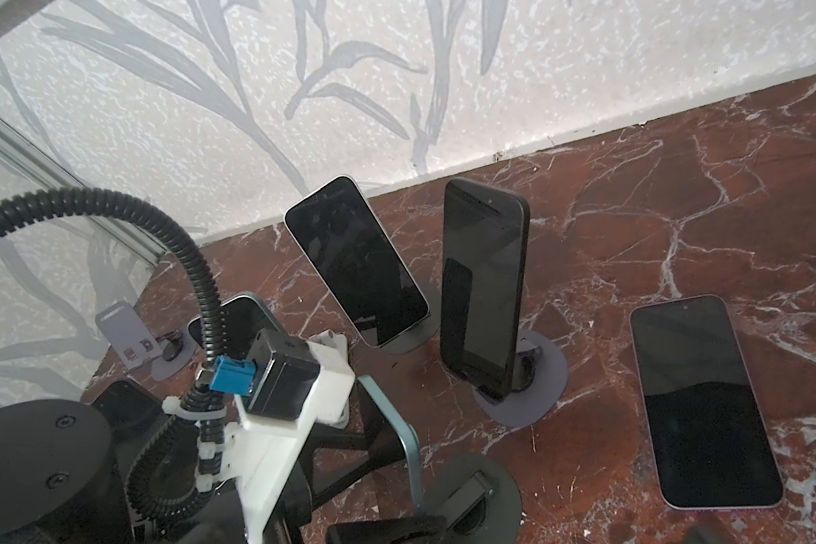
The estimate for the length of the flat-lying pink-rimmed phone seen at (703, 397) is 144mm.
